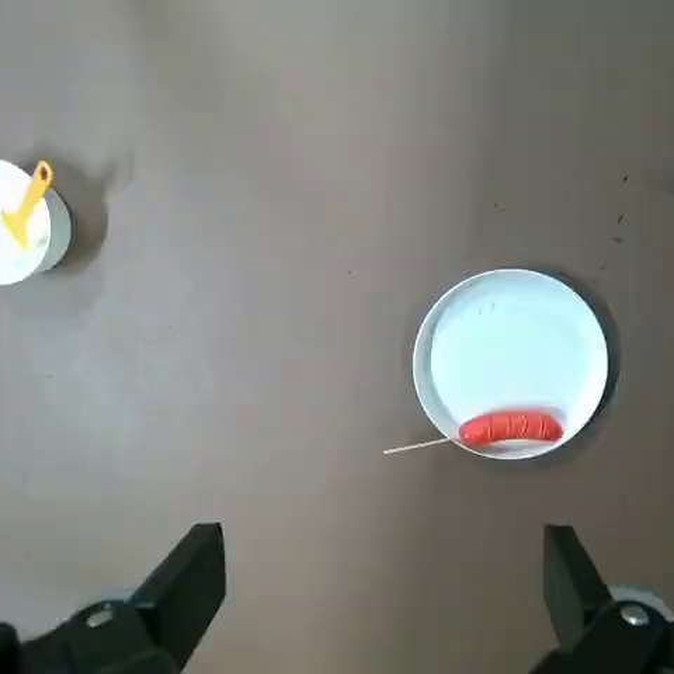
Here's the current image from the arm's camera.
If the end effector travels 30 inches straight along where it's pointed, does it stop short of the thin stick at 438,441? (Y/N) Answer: N
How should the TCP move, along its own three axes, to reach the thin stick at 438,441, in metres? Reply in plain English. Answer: The TCP reaches the thin stick at 438,441 after a tool-frame translation of 0.028 metres right, 0.093 metres down and 0.384 metres forward.
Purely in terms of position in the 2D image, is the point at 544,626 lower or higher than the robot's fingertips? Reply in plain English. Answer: In the 2D image, the point at 544,626 appears lower than the robot's fingertips.
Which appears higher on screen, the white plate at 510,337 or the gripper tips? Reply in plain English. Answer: In the camera image, the white plate at 510,337 appears higher than the gripper tips.
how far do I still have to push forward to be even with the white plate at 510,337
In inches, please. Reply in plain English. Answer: The approach-axis offset between the TCP and the white plate at 510,337 is 14.8 inches.
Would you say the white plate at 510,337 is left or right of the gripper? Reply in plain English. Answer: For alignment with the white plate at 510,337, the direction of travel is right.
